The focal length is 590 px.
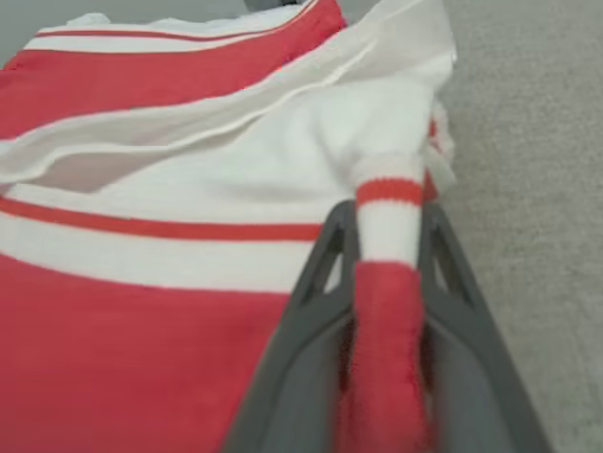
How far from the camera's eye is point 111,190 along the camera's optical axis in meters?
0.156

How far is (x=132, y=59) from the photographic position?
0.262 meters

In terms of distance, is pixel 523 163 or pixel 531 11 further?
pixel 531 11

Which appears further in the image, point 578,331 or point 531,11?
point 531,11

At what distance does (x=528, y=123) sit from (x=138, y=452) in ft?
0.467

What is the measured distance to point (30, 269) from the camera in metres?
0.147

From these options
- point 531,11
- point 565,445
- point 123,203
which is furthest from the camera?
point 531,11

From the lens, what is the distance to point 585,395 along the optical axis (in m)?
0.115

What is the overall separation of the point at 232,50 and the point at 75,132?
0.350 ft

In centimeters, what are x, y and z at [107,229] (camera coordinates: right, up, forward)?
(-4.6, 0.0, 14.7)

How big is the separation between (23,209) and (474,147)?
0.128m

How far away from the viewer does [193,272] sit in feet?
0.427

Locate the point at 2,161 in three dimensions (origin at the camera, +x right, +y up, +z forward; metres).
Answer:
(-0.080, 0.018, 0.169)

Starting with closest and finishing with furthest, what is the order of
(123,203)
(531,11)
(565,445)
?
(565,445), (123,203), (531,11)

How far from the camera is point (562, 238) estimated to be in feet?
0.470

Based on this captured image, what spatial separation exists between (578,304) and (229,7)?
1.820 feet

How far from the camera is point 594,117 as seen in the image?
0.173m

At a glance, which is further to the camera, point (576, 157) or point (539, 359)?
point (576, 157)

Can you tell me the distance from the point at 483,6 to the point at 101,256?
203mm

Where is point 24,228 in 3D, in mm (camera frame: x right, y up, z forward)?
(-68, 0, 156)

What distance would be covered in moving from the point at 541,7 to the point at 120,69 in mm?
187

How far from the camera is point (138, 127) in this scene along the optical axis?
0.166 metres

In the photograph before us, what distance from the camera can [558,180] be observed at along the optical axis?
15.8 cm
